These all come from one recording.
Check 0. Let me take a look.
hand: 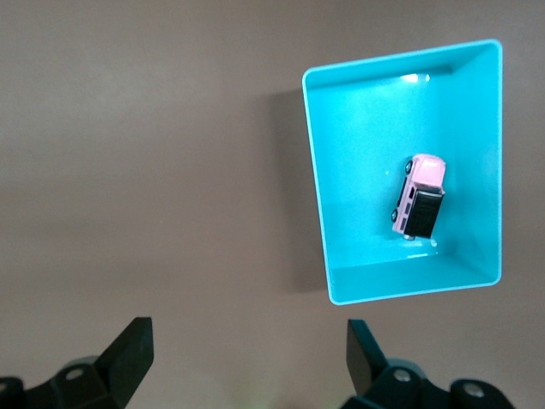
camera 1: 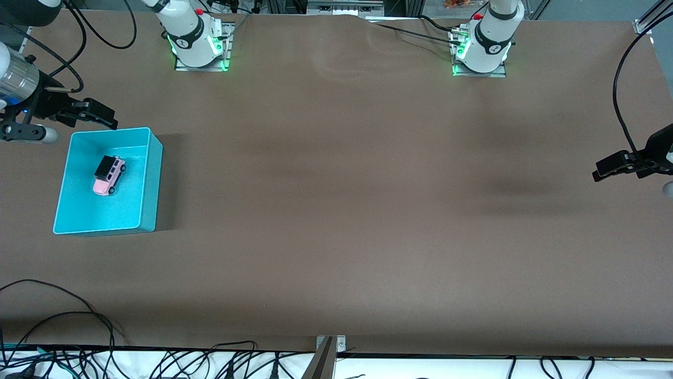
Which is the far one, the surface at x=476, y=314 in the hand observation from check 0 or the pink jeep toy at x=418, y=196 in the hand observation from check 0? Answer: surface at x=476, y=314 in the hand observation from check 0
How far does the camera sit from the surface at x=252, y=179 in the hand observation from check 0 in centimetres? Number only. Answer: 52.9
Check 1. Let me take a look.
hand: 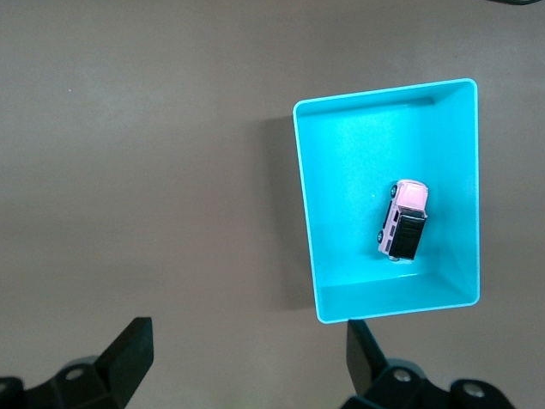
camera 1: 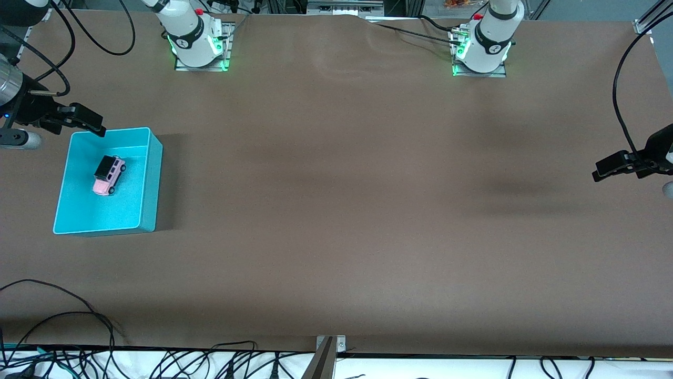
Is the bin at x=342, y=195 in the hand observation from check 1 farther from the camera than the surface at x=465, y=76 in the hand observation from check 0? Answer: yes
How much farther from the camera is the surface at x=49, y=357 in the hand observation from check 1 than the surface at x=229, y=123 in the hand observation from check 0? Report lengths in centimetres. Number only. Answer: 9.3
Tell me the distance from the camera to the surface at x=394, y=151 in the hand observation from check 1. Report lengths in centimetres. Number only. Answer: 53.8
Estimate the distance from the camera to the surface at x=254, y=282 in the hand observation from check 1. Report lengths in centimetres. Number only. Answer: 57.7
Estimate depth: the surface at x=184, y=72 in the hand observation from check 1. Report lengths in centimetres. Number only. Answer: 51.4
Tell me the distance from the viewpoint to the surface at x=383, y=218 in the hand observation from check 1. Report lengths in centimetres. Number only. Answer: 55.9
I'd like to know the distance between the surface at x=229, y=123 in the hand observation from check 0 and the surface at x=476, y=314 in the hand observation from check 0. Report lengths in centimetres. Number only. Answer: 53.0
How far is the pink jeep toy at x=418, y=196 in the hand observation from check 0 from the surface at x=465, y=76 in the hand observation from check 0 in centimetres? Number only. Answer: 17.3
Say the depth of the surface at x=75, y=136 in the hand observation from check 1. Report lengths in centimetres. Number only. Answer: 53.3
